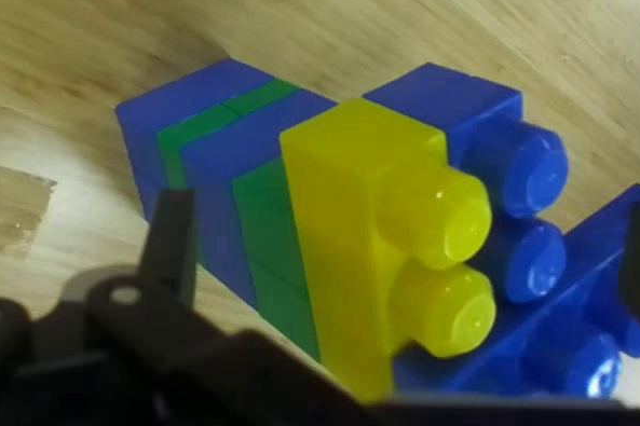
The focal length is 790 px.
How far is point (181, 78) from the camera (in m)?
0.36
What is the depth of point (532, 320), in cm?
23.8
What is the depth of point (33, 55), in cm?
31.4
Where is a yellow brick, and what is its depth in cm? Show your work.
Pixel: (390, 211)
Endpoints: (371, 103), (416, 341)
Size in the image = √((416 − 371)² + (341 − 103)²) = 242 px
True size ≈ 6.9 cm
Depth = focal length × true size ÷ size in the image = 790 × 6.9 ÷ 242 = 22.5 cm
